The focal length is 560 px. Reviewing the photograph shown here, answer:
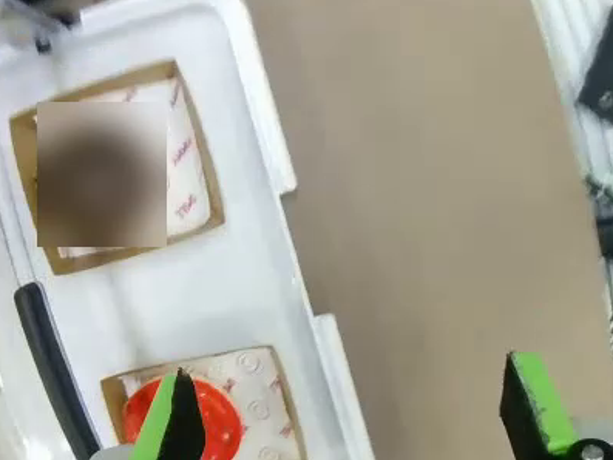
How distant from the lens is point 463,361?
17.95 inches

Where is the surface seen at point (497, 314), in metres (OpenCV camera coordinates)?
(0.162, 0.072, 0.454)

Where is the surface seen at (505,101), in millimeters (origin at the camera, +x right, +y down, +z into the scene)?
(166, -106, 438)

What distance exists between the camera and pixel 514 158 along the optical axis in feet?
1.452

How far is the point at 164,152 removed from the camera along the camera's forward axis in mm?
420

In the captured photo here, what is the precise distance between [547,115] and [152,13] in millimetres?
334

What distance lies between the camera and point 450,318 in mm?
451

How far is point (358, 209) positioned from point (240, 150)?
0.103 meters

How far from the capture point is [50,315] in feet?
0.802

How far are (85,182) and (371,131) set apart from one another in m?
0.224

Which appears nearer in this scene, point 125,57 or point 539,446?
point 539,446

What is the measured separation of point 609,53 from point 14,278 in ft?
2.191

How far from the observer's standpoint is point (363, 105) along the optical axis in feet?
1.417

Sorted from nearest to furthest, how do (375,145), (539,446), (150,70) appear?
(539,446) → (150,70) → (375,145)

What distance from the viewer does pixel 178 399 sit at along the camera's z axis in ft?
0.420

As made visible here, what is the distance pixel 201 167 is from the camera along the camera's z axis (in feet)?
1.380

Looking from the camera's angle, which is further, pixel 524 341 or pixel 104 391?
pixel 524 341

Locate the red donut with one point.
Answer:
(212, 417)
